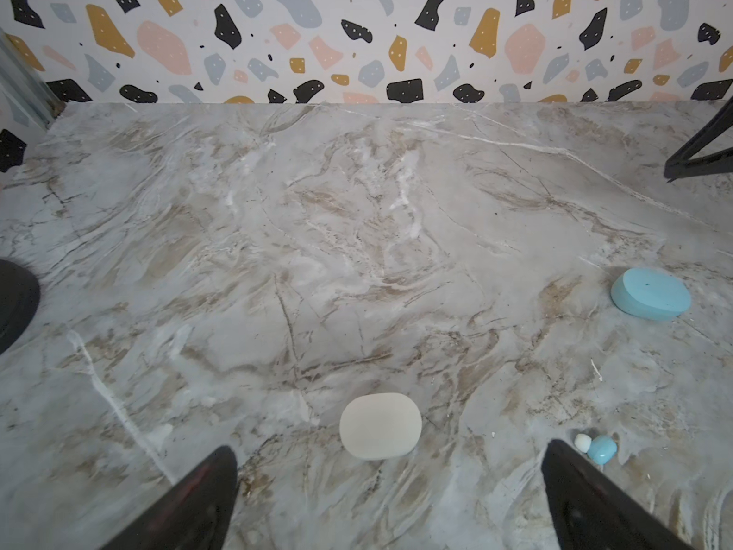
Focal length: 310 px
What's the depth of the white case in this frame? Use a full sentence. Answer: The scene depth at the white case is 220mm.
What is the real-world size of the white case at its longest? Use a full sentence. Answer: The estimated length of the white case is 59mm.
